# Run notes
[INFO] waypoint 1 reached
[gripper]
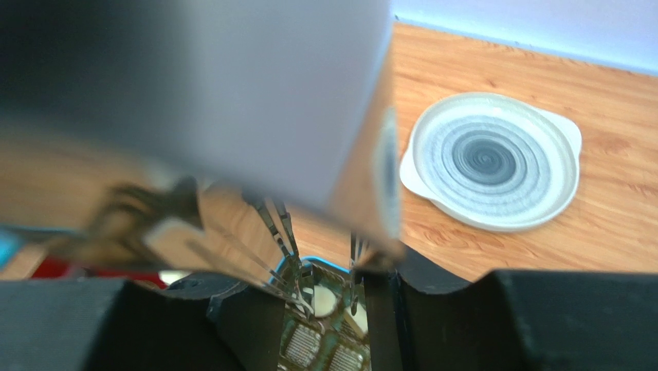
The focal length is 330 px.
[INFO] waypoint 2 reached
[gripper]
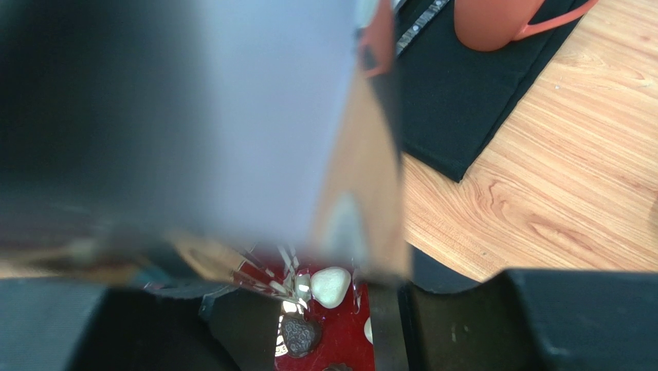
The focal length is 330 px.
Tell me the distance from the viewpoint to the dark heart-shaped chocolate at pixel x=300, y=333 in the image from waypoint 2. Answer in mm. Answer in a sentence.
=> It's about 243 mm away.
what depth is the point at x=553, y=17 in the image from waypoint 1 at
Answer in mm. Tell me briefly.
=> Maybe 487 mm.
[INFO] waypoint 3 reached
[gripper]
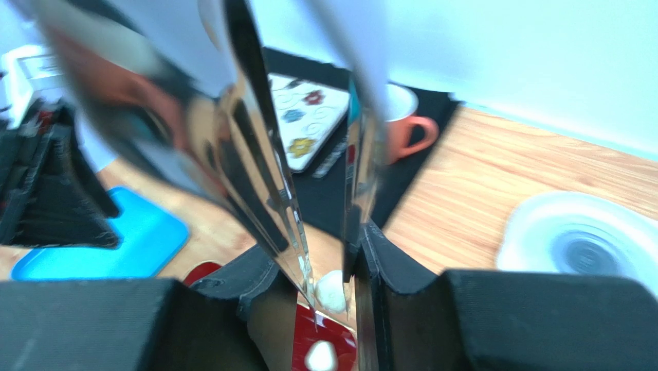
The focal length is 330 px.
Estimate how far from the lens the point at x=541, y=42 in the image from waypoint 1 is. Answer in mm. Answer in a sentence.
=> I'd say 520 mm.
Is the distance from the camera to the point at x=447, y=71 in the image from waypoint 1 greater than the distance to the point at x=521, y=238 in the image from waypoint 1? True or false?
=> True
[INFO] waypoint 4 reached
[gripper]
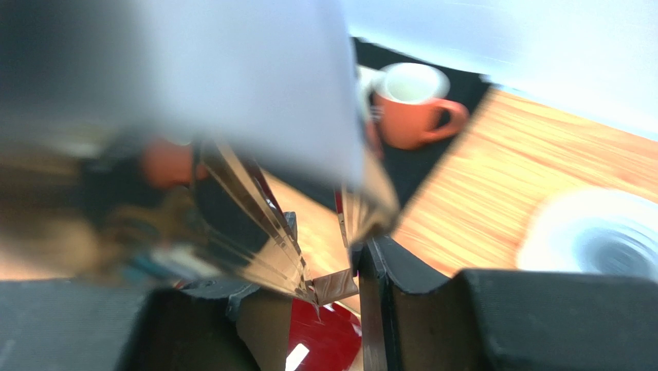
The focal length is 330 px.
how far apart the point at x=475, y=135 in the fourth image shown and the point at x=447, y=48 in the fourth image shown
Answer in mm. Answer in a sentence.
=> They're about 203 mm apart.
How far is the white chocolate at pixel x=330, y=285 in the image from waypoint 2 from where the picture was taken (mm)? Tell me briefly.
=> Looks like 259 mm.
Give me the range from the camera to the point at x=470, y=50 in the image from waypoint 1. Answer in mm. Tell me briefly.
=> Roughly 503 mm.
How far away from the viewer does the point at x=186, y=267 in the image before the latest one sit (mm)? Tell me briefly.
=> Roughly 449 mm from the viewpoint.
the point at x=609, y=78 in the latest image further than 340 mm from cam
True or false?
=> True
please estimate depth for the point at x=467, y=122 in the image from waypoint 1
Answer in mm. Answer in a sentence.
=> I'd estimate 421 mm.
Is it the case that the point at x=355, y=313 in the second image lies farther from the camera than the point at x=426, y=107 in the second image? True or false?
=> False
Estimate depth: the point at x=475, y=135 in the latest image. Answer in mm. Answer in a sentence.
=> It's 511 mm away.
